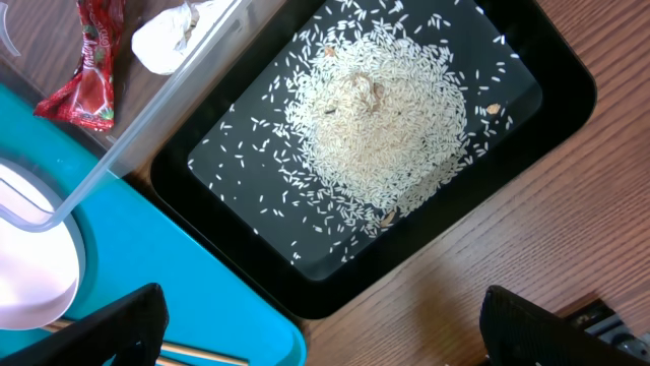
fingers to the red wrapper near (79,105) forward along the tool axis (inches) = 7.5
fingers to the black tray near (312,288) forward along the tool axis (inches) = 6.5
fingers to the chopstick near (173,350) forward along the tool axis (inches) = 6.6
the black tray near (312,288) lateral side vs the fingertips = left
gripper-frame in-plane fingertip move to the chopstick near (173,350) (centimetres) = 15.8 left, then 23.4 down
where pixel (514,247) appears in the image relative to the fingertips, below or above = above
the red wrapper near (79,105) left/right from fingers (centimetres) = 19.6 left
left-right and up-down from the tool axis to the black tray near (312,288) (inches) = 0.4 left, then 5.8 down
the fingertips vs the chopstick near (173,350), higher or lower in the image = higher
